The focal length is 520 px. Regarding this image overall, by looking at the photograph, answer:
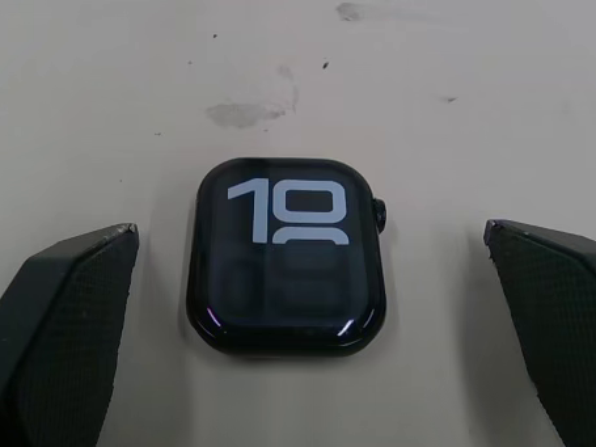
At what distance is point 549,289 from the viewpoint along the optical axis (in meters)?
0.083

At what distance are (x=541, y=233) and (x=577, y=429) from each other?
0.030 m

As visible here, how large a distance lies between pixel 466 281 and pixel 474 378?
0.019 m

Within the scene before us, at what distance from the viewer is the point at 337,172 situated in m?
0.106

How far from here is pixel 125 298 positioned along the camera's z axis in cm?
9.3

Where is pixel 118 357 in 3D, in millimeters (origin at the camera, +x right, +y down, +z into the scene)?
(-32, 24, 91)

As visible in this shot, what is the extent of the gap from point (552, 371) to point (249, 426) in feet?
0.160

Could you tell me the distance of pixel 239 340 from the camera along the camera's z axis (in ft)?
0.289

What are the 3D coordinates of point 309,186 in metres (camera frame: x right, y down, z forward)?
(0.002, -0.007, 0.103)

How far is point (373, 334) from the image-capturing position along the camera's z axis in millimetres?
93

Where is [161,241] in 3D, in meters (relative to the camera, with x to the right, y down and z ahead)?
(-0.028, 0.004, 0.103)

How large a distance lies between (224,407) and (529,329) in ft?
0.174

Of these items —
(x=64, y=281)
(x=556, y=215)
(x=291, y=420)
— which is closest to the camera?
(x=64, y=281)

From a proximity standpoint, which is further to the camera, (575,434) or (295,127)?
(295,127)

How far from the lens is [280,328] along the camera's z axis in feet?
0.291

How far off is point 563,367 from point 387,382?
2.8 cm

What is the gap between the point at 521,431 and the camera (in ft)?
0.303

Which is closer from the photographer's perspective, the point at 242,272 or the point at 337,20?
the point at 242,272

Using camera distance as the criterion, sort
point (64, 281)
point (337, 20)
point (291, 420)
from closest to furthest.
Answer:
point (64, 281), point (291, 420), point (337, 20)

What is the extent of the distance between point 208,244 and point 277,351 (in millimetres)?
23

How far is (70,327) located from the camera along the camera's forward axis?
0.222 ft

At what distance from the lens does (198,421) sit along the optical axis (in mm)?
88
